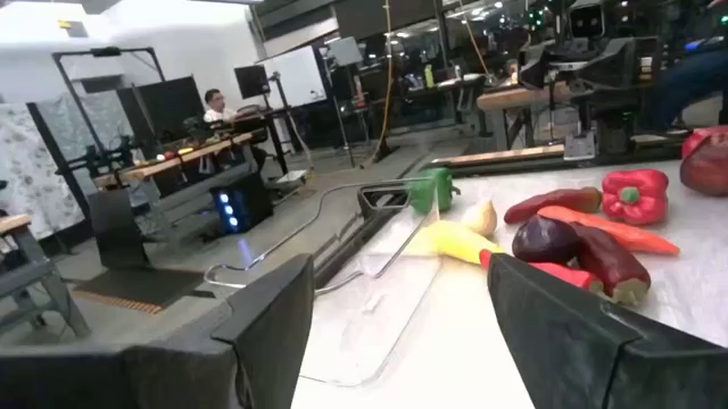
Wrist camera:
* **gripper lateral delta to the orange-red carrot at (633, 238):** right by 27.6 cm
* **the pepper at (635, 188) horizontal side vs hand:** right
* **the pepper at (635, 188) depth estimate:** 43.3 cm
